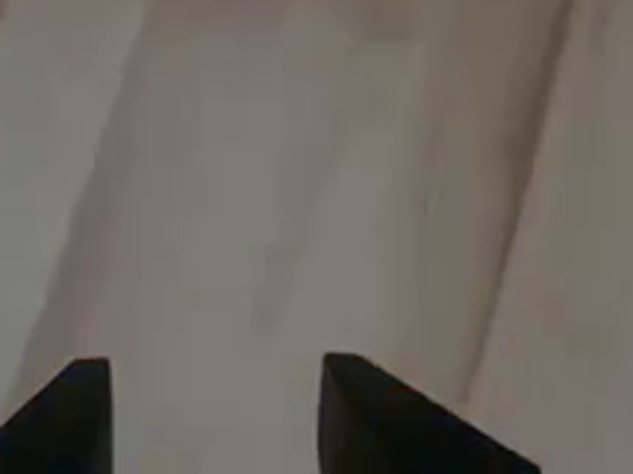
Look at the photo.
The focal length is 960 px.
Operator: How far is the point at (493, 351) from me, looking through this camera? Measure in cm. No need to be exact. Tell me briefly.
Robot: The z-distance from the camera to the point at (493, 351) is 32 cm.
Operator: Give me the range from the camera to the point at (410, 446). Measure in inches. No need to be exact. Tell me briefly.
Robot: Seen from the camera, the point at (410, 446) lies at a depth of 3 in.
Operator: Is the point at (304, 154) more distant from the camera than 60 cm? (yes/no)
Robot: No.
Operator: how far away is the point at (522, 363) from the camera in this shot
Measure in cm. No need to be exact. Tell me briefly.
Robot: The point at (522, 363) sits 33 cm from the camera.
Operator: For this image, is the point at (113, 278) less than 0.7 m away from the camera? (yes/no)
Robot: Yes.
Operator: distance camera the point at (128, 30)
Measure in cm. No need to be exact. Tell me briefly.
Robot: The depth of the point at (128, 30) is 31 cm.
